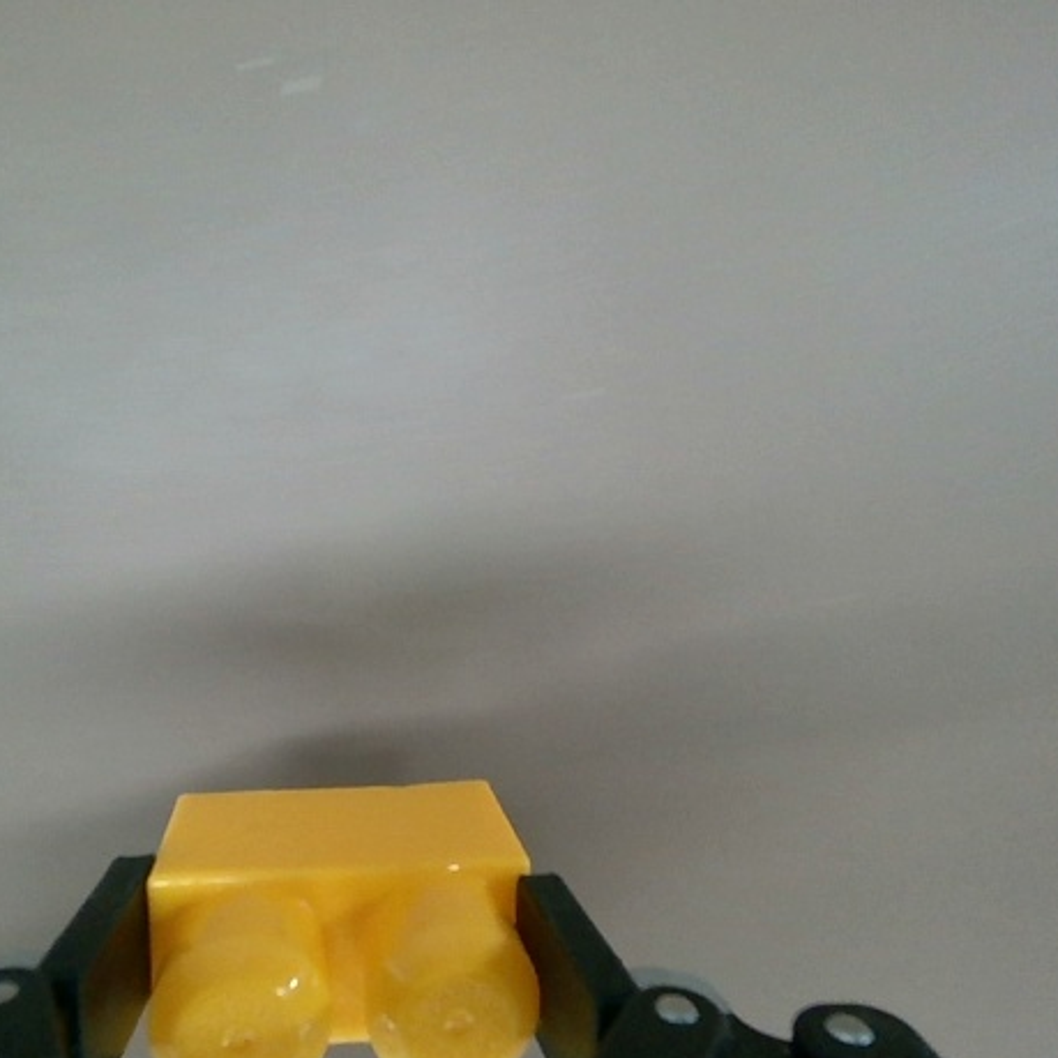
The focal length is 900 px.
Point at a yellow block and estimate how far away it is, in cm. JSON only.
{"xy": [323, 916], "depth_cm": 14.0}
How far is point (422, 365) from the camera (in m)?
0.264
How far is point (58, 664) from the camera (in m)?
0.263
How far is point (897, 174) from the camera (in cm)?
27.0
